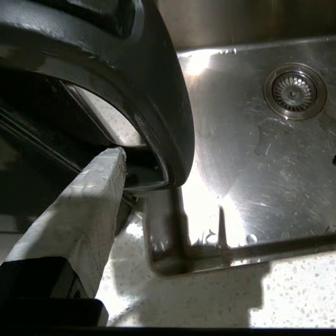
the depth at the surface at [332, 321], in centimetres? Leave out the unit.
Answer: 23.3
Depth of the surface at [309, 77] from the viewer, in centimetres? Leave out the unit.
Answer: 53.3
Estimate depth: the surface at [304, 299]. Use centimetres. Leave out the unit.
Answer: 24.0
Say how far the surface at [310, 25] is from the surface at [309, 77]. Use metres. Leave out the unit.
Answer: 0.089
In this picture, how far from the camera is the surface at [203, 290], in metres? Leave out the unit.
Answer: 0.251
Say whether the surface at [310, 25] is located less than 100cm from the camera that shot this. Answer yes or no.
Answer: yes
